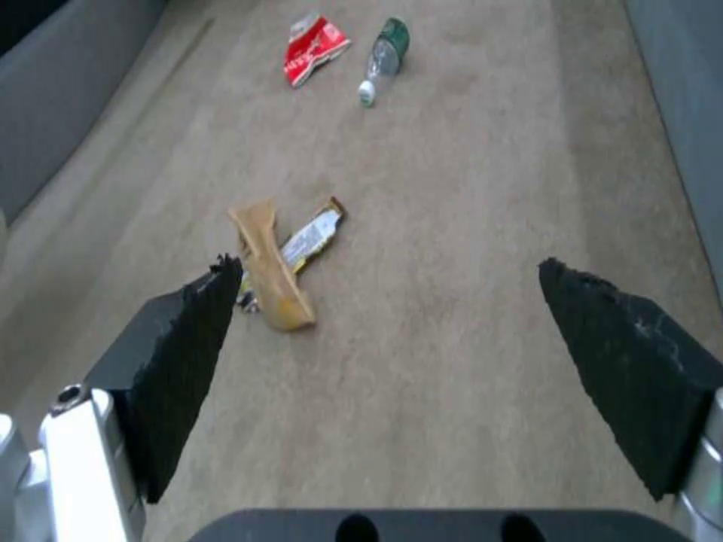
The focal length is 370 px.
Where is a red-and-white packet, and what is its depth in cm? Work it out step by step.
Location: (315, 49)
Edges: (283, 65), (334, 25)
Size in the image = sqrt((334 - 283)^2 + (65 - 25)^2) = 65 px
Real size: about 14.7 cm
Depth = focal length * real size / size in the image = 370 * 14.7 / 65 = 83.7 cm
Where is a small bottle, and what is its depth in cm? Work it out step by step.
Location: (385, 59)
Edges: (368, 57), (401, 68)
Size in the image = sqrt((401 - 368)^2 + (68 - 57)^2) = 35 px
Real size: about 7.0 cm
Depth = focal length * real size / size in the image = 370 * 7.0 / 35 = 74.0 cm
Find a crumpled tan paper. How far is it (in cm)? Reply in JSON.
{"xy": [268, 268], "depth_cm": 47.9}
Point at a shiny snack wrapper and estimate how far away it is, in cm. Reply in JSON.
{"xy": [308, 238], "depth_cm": 55.1}
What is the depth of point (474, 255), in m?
0.484
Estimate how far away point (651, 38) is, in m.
0.545
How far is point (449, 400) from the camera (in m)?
0.399
